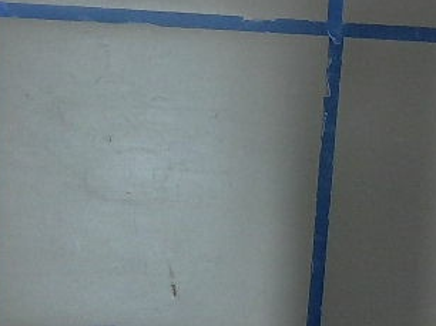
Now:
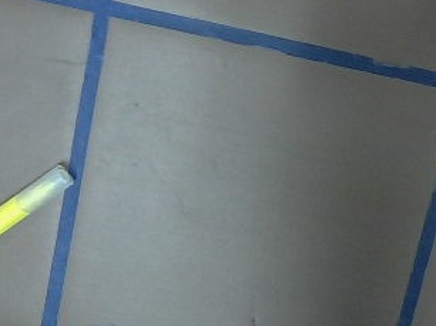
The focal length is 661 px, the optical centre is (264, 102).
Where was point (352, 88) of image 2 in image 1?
[227, 49]
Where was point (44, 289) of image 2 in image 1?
out of view
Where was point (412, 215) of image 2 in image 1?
[306, 161]
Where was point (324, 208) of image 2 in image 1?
[221, 167]
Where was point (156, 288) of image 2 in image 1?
[76, 268]
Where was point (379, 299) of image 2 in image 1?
[291, 247]
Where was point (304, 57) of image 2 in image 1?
[176, 26]
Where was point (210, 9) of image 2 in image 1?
out of view
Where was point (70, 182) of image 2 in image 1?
out of view
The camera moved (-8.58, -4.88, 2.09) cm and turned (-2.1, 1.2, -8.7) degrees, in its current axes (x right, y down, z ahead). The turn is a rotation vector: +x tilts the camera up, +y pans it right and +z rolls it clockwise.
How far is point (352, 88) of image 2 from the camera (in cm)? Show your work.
In image 1: (227, 49)
Lens distortion: small
Corrected for the turn = (227, 49) rotated by (2.1, -1.2, 8.7) degrees = (223, 18)
Shift in x = 223 - 352 = -129 px
Pixels from centre = 223 - 264 = -41 px
Depth = (focal length * move right - pixels from centre * move ahead) / shift = (661 * (-8.58) - (-41) * 2.09) / (-129) = (-5671.38 - (-85.69)) / (-129) = -5585.69 / (-129) = 43.3 cm
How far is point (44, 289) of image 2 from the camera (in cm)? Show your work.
In image 1: out of view, so can't triangulate
Depth ≈ 45.5 cm
